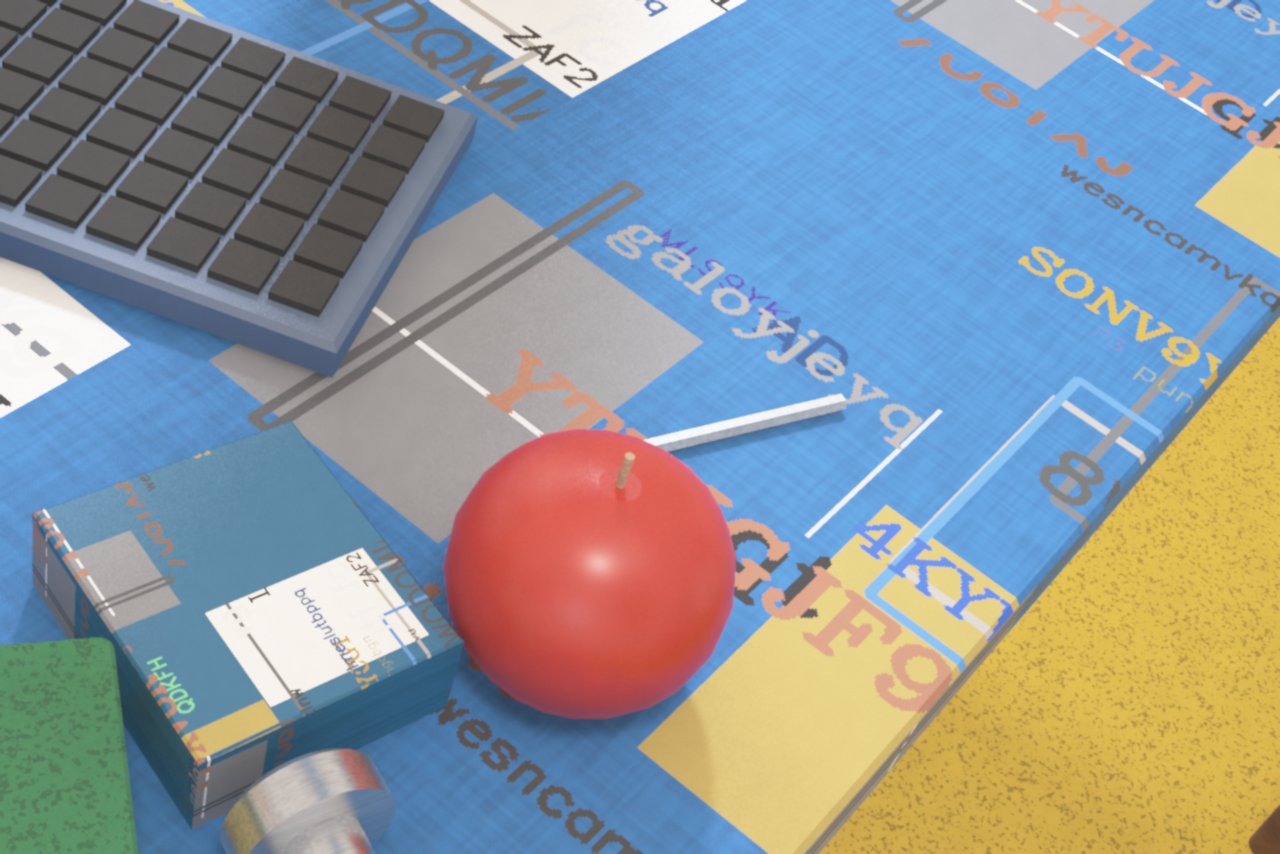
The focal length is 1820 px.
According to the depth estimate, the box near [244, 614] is 43.4 cm from the camera.
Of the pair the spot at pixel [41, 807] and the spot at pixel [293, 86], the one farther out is the spot at pixel [293, 86].
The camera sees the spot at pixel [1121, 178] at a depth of 70.8 cm.
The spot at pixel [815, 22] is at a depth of 73.5 cm.
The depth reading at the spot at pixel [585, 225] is 61.1 cm.
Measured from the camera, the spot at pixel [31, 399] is 50.2 cm away.
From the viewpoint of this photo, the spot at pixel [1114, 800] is 157.7 cm away.
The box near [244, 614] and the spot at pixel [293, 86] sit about 22.8 cm from each other.
